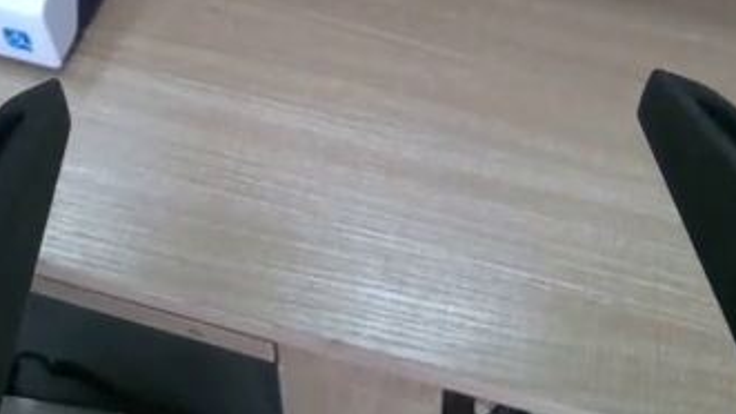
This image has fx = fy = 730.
Estimate how far from the lens the surface at <103, 403> is. 101.4 cm
I need to know which of the surface at <192, 170> and the surface at <516, 47> is farther from the camera. the surface at <516, 47>
How much distance lies between the surface at <192, 170> and the surface at <416, 283>, point to point? 14.3 cm
